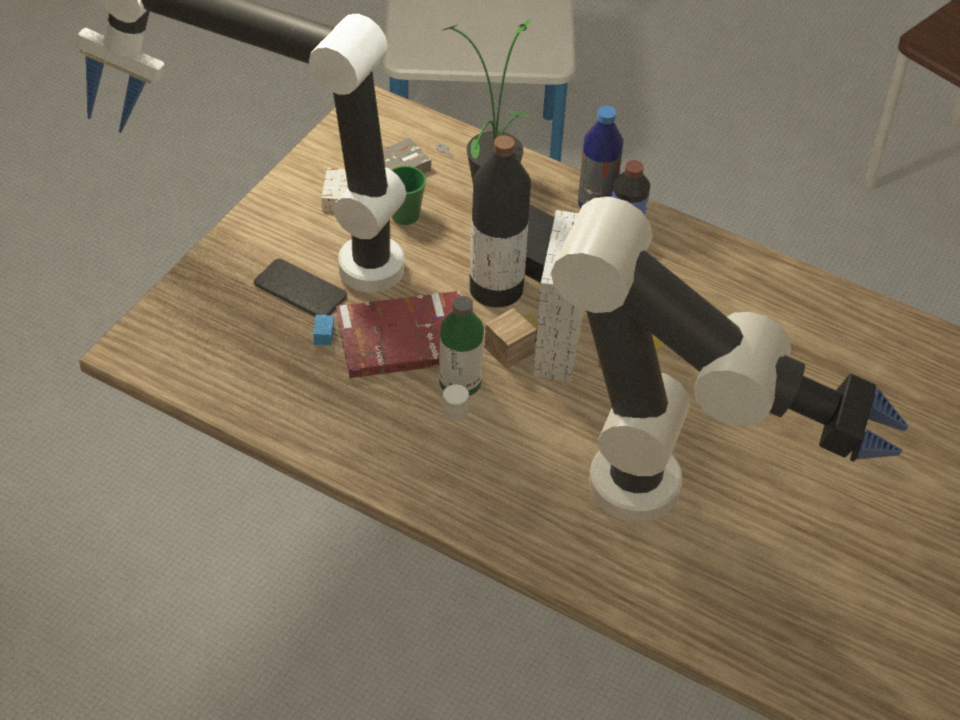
**Question:** what is distance between the phone near (300,288) and the bottle near (499,227)
**Answer:** Around 36 cm.

**Question:** how far between the surface at (901,420) and the block near (323,330)
**Answer:** Around 91 cm.

**Question:** is the camera less than 200 cm away from the bottle near (499,227)
**Answer:** no

**Question:** I'd like the distance from the camera to the surface at (445,337).
**Answer:** I'd estimate 255 cm.

**Question:** The phone near (300,288) vs the surface at (661,172): is the first one nearer the camera?
**Answer:** yes

**Question:** Let me know the depth of the surface at (179,609).
**Answer:** Somewhere near 347 cm.

**Question:** is the surface at (901,420) behind the block near (323,330) depth-wise
**Answer:** no

**Question:** Work out which of the surface at (612,189) and the surface at (642,471) is closer to the camera.
**Answer:** The surface at (642,471), it seems.

